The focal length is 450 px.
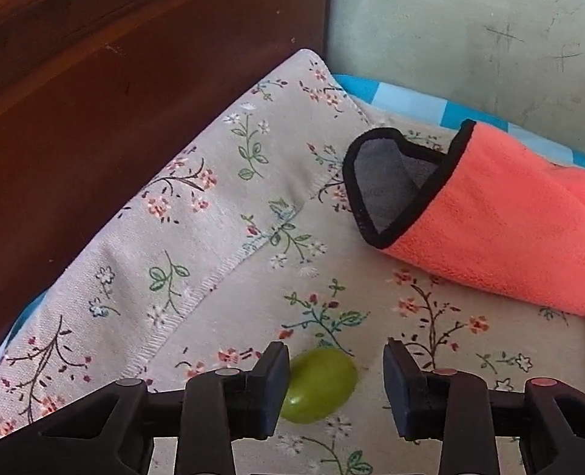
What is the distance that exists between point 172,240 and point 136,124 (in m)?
0.059

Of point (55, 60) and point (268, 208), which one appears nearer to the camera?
point (55, 60)

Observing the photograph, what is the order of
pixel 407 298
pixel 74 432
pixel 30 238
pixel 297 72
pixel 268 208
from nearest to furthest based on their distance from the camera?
pixel 74 432 → pixel 30 238 → pixel 407 298 → pixel 268 208 → pixel 297 72

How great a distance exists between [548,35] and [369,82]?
14.7 centimetres

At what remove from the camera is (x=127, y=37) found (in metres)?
0.177

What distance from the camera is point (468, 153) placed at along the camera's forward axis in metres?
0.231

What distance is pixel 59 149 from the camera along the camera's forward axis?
0.562 ft

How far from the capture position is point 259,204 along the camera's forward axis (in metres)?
0.243

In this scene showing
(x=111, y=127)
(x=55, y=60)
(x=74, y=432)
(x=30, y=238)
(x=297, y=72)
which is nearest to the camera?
(x=74, y=432)

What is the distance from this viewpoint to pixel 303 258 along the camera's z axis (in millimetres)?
235

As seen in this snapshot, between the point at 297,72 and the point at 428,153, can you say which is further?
the point at 297,72

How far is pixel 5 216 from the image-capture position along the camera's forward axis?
0.157m

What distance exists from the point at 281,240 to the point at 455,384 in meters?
0.159

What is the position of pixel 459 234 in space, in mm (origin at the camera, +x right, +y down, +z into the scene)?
(81, -2, 211)

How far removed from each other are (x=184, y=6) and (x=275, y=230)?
0.128 meters

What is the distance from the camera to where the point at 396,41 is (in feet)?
1.142

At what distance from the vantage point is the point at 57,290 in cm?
18.0

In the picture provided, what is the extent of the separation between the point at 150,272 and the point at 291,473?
112 millimetres

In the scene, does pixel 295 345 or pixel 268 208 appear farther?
pixel 268 208

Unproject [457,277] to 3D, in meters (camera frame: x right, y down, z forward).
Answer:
(0.081, 0.020, 0.213)

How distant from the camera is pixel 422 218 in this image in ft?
0.690

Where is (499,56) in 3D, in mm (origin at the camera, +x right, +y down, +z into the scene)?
(159, -144, 309)

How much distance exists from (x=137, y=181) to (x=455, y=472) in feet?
0.668
